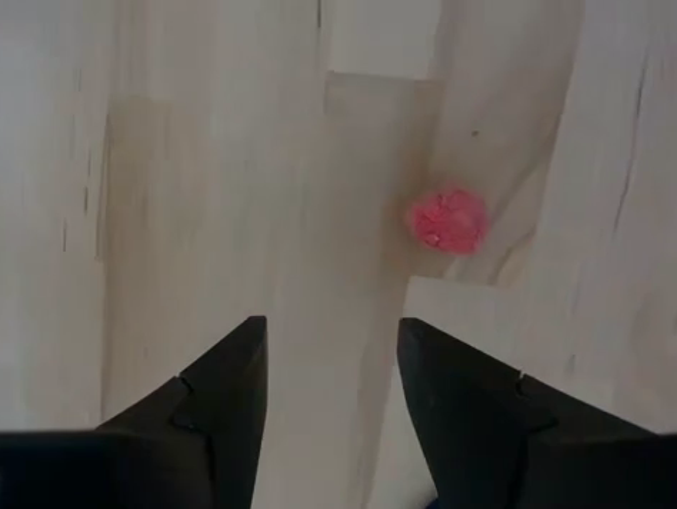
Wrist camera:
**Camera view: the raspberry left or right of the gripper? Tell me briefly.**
Right, I think.

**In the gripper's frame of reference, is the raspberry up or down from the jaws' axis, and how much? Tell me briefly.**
0.9 cm up relative to the gripper axis.

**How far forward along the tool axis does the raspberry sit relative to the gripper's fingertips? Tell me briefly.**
7.6 cm.

